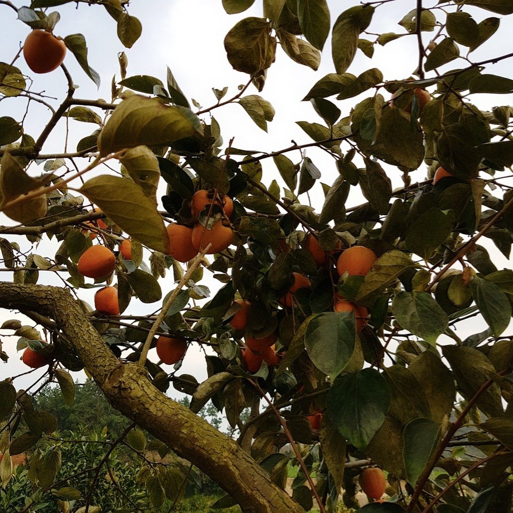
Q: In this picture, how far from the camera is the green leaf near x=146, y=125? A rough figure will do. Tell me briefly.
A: Depth: 788 millimeters.
